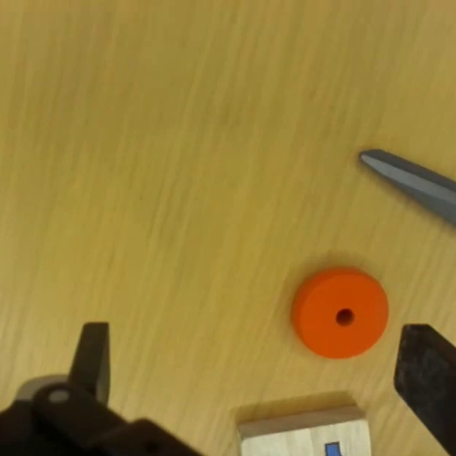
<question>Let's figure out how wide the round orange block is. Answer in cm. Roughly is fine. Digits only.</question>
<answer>4</answer>
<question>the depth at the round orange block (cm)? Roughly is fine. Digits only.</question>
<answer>21</answer>
